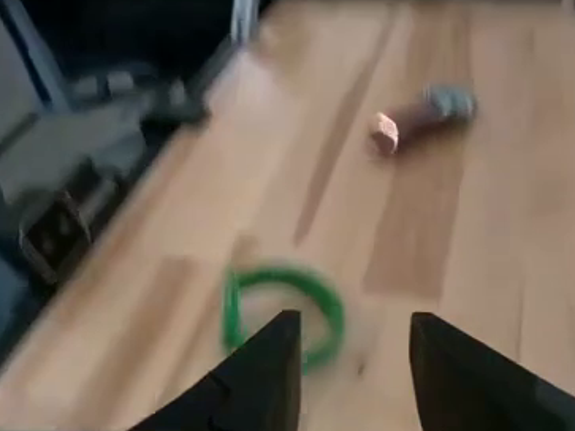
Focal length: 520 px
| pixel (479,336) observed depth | 10.4 inches |
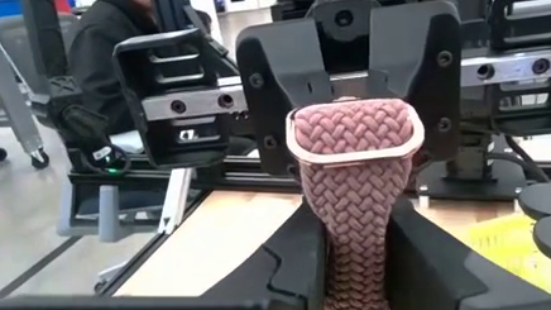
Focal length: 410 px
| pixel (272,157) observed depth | 6.0 inches |
